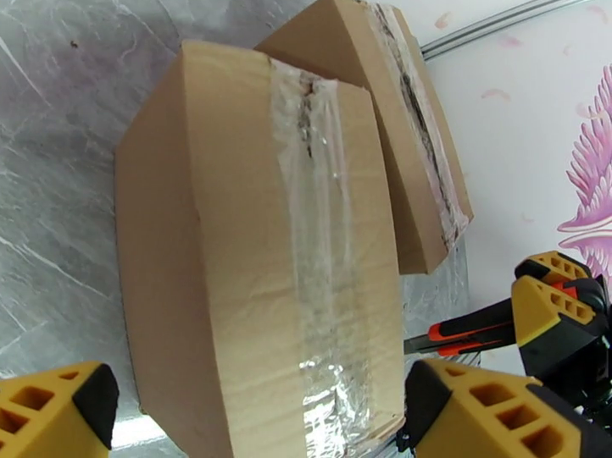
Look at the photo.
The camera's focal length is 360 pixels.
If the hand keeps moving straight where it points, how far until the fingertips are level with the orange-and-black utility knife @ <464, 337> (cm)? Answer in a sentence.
Along the tool axis, the orange-and-black utility knife @ <464, 337> sits beyond the tool tip by 9.0 cm.
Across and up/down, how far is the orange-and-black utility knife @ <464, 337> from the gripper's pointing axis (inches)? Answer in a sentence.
The gripper should go 5.7 in to the right and 3.9 in down.
